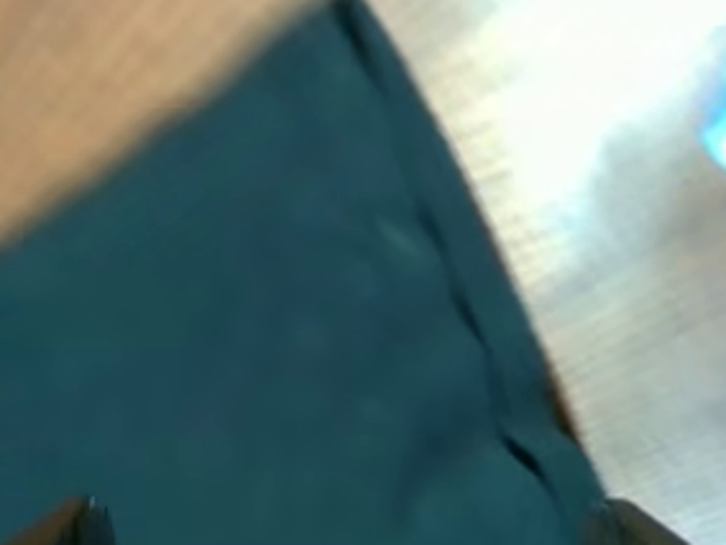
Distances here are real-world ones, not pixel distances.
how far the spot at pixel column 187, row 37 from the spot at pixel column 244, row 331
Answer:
10.1 cm
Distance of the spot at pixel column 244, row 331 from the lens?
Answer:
28.8 cm
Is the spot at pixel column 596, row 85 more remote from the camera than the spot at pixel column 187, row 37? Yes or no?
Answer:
No
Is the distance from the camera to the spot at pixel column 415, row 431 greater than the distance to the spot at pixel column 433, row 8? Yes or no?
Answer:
Yes
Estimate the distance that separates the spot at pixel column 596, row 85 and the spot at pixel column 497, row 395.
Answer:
9.5 cm
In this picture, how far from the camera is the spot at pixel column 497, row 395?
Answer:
25.3 cm
